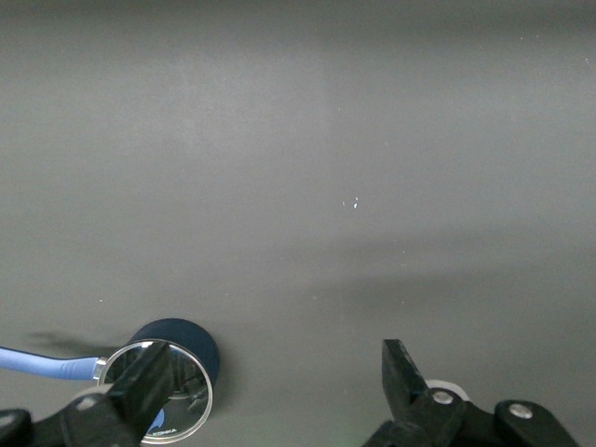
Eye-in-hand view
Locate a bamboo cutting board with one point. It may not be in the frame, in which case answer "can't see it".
can't see it
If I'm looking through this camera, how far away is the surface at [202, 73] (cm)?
Around 52.8 cm.
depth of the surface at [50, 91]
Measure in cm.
It's roughly 53.1 cm from the lens.
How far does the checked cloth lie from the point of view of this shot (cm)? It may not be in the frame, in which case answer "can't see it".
can't see it
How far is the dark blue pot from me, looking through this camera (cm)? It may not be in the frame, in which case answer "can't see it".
It's roughly 58.9 cm from the lens.
